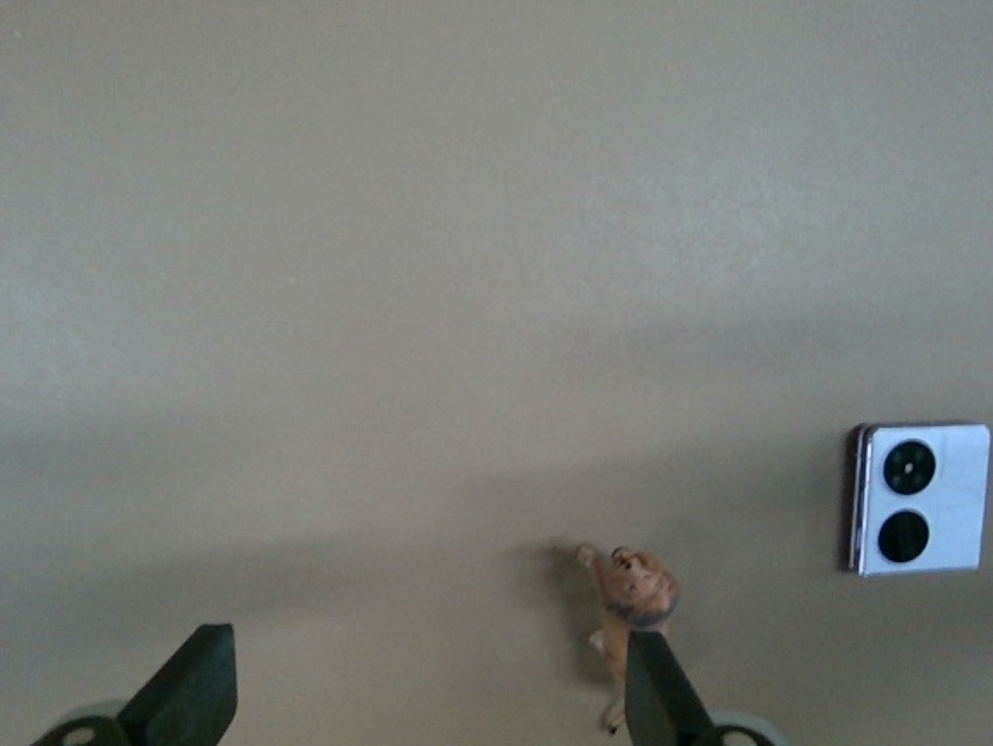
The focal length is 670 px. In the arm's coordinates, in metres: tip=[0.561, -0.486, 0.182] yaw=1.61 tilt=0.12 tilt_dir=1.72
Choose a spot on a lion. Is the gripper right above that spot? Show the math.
Lion: at (631, 604)
Where the gripper would land: (413, 510)
Gap right in the image ≈ 0.096 m
Gap up in the image ≈ -0.034 m
Image right, in the arm's axes = (cos(yaw), sin(yaw)) = (cos(1.61), sin(1.61)) = (-0.039, 0.999)
Image up, in the arm's axes = (-sin(yaw), cos(yaw)) = (-0.999, -0.039)
Move = gap right · image right + gap up · image up = 0.096 · (-0.039, 0.999) + (-0.034) · (-0.999, -0.039) = (0.030, 0.097) m
New position = tip + move = (0.561, -0.486) + (0.030, 0.097) = (0.591, -0.389) m
Distance to move = √(0.030² + 0.097²) = 0.102 m
Lined up (within 0.02 m)? 0.102 ≥ 0.02, so no
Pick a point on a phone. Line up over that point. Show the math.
Phone: at (919, 501)
Where the gripper would land: (413, 510)
Gap right in the image ≈ 0.278 m
Gap up in the image ≈ -0.005 m
Image right, in the arm's axes = (cos(yaw), sin(yaw)) = (cos(1.61), sin(1.61)) = (-0.039, 0.999)
Image up, in the arm's axes = (-sin(yaw), cos(yaw)) = (-0.999, -0.039)
Move = gap right · image right + gap up · image up = 0.278 · (-0.039, 0.999) + (-0.005) · (-0.999, -0.039) = (-0.006, 0.278) m
New position = tip + move = (0.561, -0.486) + (-0.006, 0.278) = (0.555, -0.208) m
Distance to move = √((-0.006)² + 0.278²) = 0.278 m
Lined up already (within 0.02 m)? 0.278 ≥ 0.02, so no
